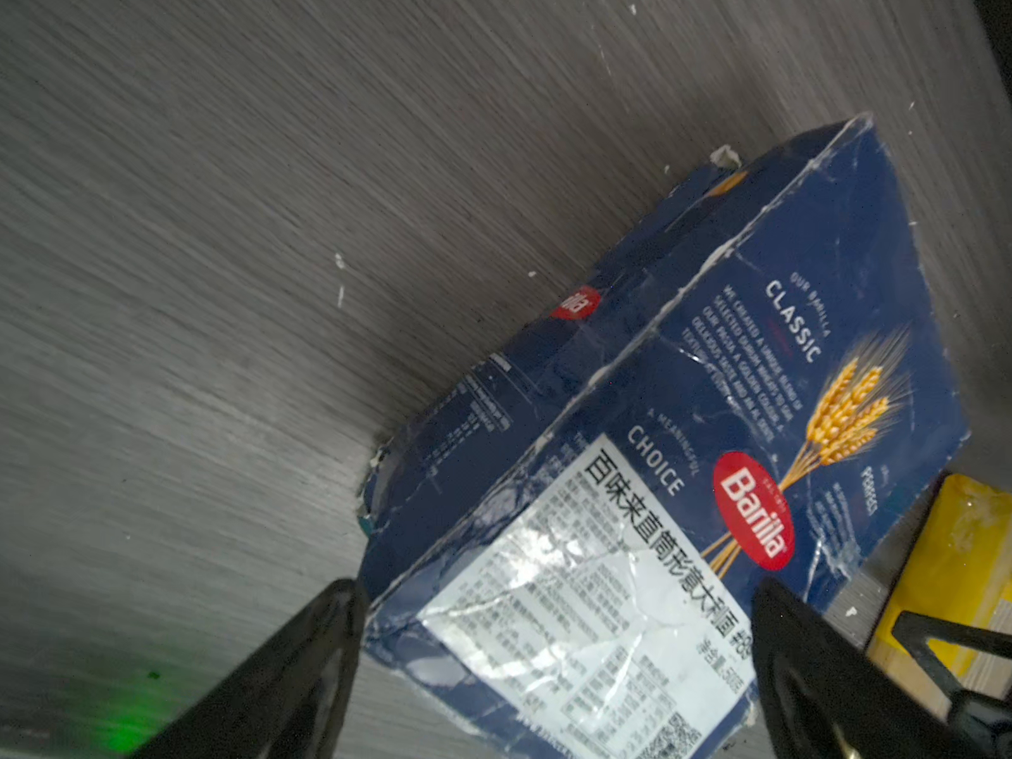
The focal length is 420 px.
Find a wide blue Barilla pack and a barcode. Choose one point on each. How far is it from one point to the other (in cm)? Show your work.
Wide blue Barilla pack: at (697, 438), depth ~ 11.8 cm
Barcode: at (676, 731), depth ~ 12.8 cm
Difference in the image plane ~ 8.5 cm
Depth difference = 12.8 - 11.8 = 1.0 cm
Straight-line distance = sqrt(difference in the image plane**2 + depth difference**2) = sqrt(8.5**2 + 1.0**2) = 8.6 cm
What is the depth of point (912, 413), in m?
0.155
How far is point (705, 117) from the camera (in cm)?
18.2
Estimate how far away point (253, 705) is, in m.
0.068
